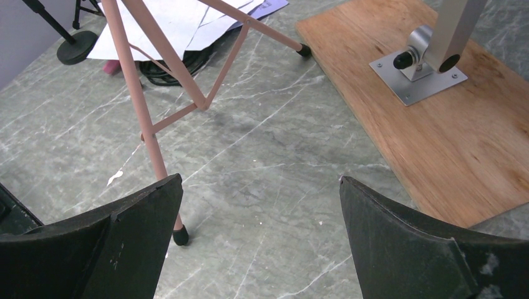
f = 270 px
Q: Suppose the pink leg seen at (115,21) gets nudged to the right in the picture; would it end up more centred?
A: Yes
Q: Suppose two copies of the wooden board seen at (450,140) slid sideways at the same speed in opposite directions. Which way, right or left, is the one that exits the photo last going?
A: Left
